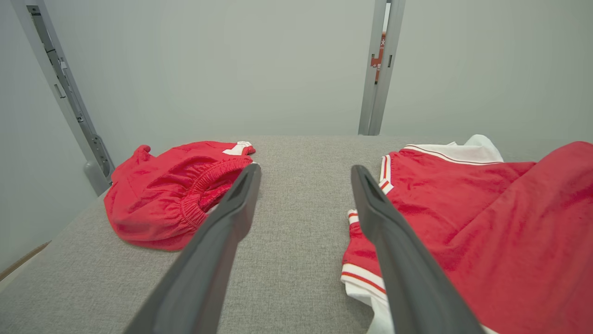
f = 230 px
How far from the camera would you say the red garment at (x=486, y=222) is? Answer in a sentence.
The range from the camera to the red garment at (x=486, y=222) is 9.3 in.

What depth would a depth sensor at the camera report for the spot at pixel (x=210, y=257)? Answer in a sentence.
Looking through the camera, the spot at pixel (x=210, y=257) is about 2.6 in away.

Which of these two is further from the camera: the spot at pixel (x=457, y=214), the spot at pixel (x=300, y=322)? Answer in a sentence.
Checking the spot at pixel (x=457, y=214) against the spot at pixel (x=300, y=322), the farther from the camera turns out to be the spot at pixel (x=457, y=214).

is the spot at pixel (x=319, y=277) behind the spot at pixel (x=107, y=155) depth-wise
Nope

what is distance of the spot at pixel (x=342, y=117) to the camera
Answer in a sentence.
The range from the camera to the spot at pixel (x=342, y=117) is 30.3 in.

Can you tell how far the spot at pixel (x=203, y=181) is from the camera? Answer in a sentence.
The estimated depth of the spot at pixel (x=203, y=181) from the camera is 10.8 in.

